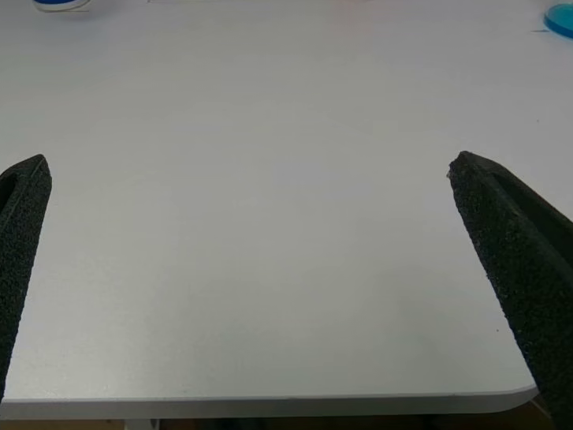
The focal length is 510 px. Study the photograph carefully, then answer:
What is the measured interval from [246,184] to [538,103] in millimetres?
225

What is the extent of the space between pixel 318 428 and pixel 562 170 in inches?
8.48

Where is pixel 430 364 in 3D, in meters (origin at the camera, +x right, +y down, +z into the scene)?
(0.062, 0.064, 0.236)

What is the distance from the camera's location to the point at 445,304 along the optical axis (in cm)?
25.8

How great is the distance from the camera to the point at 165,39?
17.15 inches

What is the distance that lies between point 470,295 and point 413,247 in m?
0.037

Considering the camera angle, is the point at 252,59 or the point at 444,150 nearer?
the point at 444,150

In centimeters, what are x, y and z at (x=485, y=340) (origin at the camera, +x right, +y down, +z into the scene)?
(8.8, 5.6, 24.6)

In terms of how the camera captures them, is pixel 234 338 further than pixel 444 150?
No

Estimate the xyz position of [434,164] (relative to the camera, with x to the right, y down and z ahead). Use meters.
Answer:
(0.091, -0.032, 0.330)

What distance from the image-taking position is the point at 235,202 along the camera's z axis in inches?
11.73

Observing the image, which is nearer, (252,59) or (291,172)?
(291,172)

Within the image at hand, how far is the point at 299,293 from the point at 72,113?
21.9 cm

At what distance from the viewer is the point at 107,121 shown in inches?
13.62

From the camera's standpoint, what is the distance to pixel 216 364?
0.227 metres

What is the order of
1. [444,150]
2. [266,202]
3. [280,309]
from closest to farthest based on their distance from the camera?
1. [280,309]
2. [266,202]
3. [444,150]

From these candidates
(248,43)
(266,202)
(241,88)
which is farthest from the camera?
(248,43)

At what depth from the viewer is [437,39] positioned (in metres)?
0.449

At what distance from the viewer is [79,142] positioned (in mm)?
328

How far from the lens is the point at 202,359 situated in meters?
0.228

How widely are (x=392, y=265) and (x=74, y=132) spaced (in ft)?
0.744

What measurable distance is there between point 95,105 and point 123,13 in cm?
16.2

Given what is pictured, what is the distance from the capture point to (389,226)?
0.958ft
